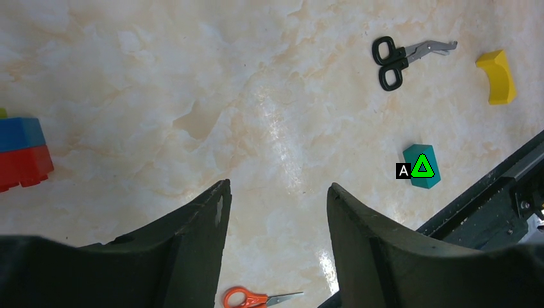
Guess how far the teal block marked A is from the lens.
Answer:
33.4 cm
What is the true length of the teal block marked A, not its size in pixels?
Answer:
5.7 cm
